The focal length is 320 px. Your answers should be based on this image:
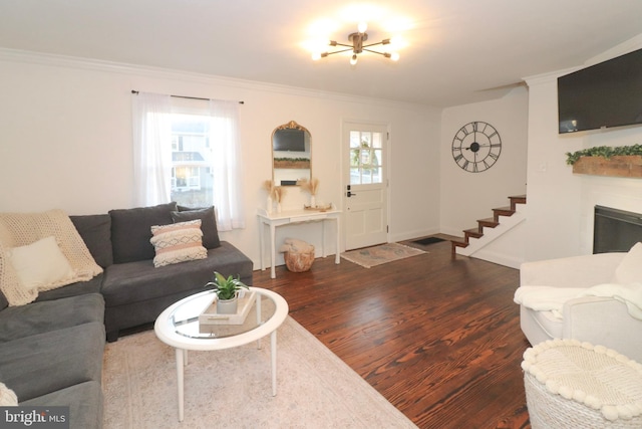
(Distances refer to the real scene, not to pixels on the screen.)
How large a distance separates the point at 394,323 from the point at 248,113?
294cm

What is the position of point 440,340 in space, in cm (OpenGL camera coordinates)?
(91, -96, -246)

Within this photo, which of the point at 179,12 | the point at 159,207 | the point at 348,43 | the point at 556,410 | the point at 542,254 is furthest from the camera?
the point at 542,254

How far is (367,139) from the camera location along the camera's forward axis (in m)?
5.12

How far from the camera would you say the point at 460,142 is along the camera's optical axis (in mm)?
5750

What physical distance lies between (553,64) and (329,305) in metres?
3.44

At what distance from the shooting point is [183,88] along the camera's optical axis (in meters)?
3.57

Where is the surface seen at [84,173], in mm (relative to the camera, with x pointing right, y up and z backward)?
(-2353, 410, -3213)

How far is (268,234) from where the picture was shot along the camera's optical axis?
14.0 feet

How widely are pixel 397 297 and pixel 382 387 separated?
1.42m

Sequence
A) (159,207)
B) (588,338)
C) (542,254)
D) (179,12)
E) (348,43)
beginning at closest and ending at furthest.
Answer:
(588,338) < (179,12) < (348,43) < (159,207) < (542,254)

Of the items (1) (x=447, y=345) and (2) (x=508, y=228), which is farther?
(2) (x=508, y=228)

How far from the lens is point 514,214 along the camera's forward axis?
13.7ft

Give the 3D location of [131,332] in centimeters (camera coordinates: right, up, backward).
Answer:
(-155, -96, -264)

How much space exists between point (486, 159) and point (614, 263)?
139 inches

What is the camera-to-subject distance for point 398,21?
2387 millimetres

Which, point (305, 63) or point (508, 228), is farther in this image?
point (508, 228)

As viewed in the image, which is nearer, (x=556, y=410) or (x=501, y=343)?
(x=556, y=410)

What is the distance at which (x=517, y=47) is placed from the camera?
2.92 metres

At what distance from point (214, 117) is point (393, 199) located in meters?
3.17

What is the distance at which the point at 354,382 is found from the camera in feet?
6.46

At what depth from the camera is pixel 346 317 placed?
112 inches

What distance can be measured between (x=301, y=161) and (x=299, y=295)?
6.39ft
